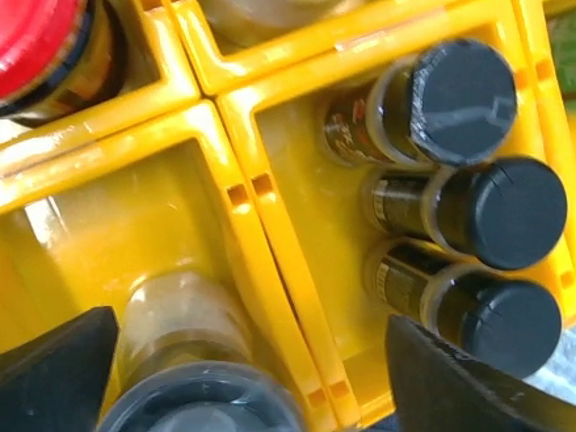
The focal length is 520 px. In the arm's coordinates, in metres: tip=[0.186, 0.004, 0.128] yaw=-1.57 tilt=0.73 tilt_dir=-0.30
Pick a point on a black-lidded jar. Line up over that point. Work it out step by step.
Black-lidded jar: pixel (504, 321)
Where the gripper would land: (200, 253)
Error right in the image ~ 0.096 m
Error up in the image ~ -0.009 m
Image right, in the arm's axes = (cos(yaw), sin(yaw)) = (cos(-1.57), sin(-1.57)) = (0.001, -1.000)
Image up, in the arm's axes = (-sin(yaw), cos(yaw)) = (1.000, 0.001)
Move = error right * image right + error up * image up = 0.096 * (0.001, -1.000) + (-0.009) * (1.000, 0.001) = (-0.009, -0.096) m
Target = tip + move = (0.186, 0.004) + (-0.009, -0.096) = (0.177, -0.092) m
Length of the move = sqrt((-0.009)**2 + (-0.096)**2) = 0.096 m
Already lined up (within 0.02 m)? 0.096 >= 0.02, so no
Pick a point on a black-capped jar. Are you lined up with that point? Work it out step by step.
Black-capped jar: pixel (444, 107)
Where the gripper would land: (200, 253)
Error right in the image ~ 0.064 m
Error up in the image ~ 0.064 m
Image right, in the arm's axes = (cos(yaw), sin(yaw)) = (cos(-1.57), sin(-1.57)) = (0.001, -1.000)
Image up, in the arm's axes = (-sin(yaw), cos(yaw)) = (1.000, 0.001)
Move = error right * image right + error up * image up = 0.064 * (0.001, -1.000) + 0.064 * (1.000, 0.001) = (0.064, -0.064) m
Target = tip + move = (0.186, 0.004) + (0.064, -0.064) = (0.250, -0.060) m
Length of the move = sqrt(0.064**2 + (-0.064)**2) = 0.091 m
Lined up (within 0.02 m)? 0.091 >= 0.02, so no
